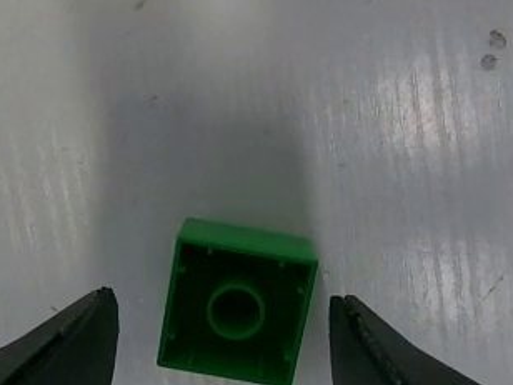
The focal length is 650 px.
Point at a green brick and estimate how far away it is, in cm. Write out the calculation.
Pixel: (237, 304)
Endpoints: (226, 378), (250, 228)
Apparent size = √((250 - 226)² + (378 - 228)²) = 152 px
True size ≈ 3.7 cm
Depth = focal length × true size / apparent size = 650 × 3.7 / 152 = 15.8 cm
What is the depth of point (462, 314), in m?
0.168
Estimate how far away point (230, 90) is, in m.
0.155
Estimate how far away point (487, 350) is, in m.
0.171
